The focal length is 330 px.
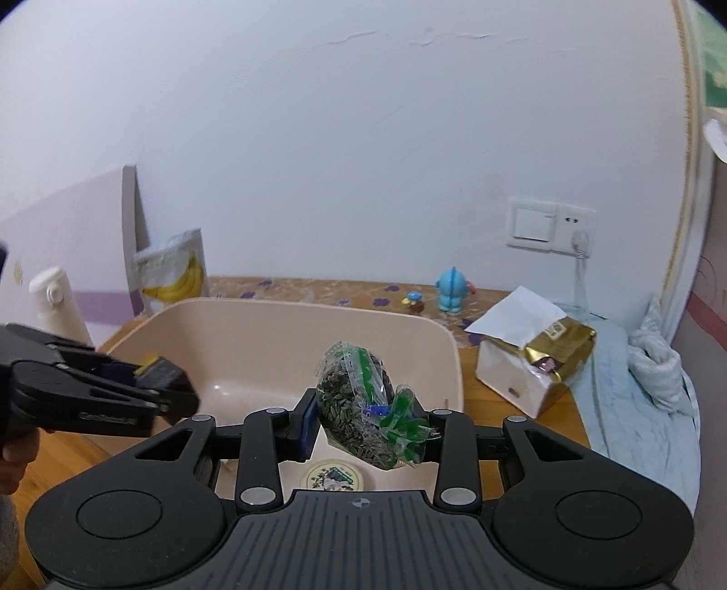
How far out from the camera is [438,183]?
0.53 meters

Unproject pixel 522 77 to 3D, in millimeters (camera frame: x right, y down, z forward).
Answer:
(266, -399, 404)

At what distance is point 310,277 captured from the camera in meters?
0.67

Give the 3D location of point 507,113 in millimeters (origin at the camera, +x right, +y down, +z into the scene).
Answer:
(242, -339, 446)

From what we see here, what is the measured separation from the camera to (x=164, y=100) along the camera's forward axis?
51.8 centimetres

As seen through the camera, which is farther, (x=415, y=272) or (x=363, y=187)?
(x=415, y=272)

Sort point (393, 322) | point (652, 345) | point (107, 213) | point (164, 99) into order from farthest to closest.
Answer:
point (107, 213)
point (164, 99)
point (652, 345)
point (393, 322)

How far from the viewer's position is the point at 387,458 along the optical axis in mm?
106

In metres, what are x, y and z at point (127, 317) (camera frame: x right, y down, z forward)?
(-0.561, -0.005, 0.683)

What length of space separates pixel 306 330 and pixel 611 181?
22.91 inches

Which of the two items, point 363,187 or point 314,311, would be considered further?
point 363,187

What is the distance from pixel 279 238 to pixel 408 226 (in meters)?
0.25

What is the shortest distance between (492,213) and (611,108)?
1.057ft

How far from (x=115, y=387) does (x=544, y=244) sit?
0.63m

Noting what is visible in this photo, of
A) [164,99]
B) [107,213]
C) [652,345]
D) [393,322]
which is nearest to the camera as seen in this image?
[393,322]

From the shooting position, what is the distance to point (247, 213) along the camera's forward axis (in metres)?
0.62

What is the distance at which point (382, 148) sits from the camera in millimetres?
520

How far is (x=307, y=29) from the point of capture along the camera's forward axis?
1.388 ft

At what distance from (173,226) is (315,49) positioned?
1.591 feet

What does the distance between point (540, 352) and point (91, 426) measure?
379 millimetres

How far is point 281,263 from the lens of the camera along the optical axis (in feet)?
2.18

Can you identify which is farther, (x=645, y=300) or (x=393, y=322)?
(x=645, y=300)

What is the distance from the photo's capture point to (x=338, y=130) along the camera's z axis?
0.52 m
